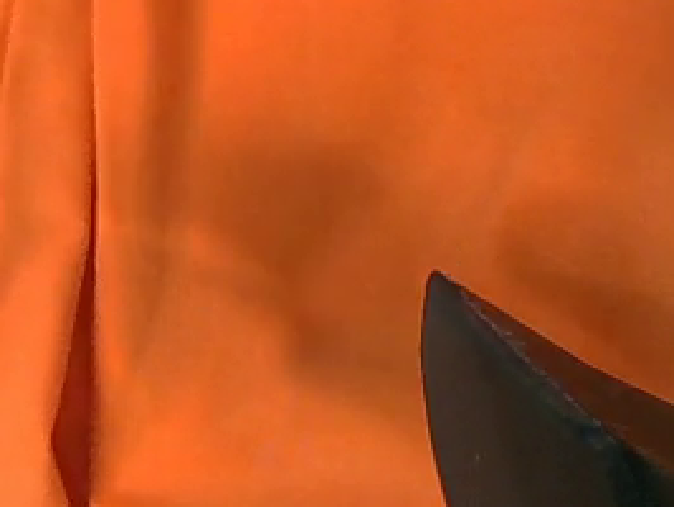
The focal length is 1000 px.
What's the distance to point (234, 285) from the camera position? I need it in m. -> Estimated at 0.19 m.
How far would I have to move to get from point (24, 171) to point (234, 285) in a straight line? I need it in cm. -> 5 cm
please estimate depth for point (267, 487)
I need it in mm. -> The depth is 199 mm.
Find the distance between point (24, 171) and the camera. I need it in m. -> Point (24, 171) sits about 0.18 m away.
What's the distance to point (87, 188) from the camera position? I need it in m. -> Roughly 0.18 m from the viewpoint.
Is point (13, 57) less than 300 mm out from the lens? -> Yes.
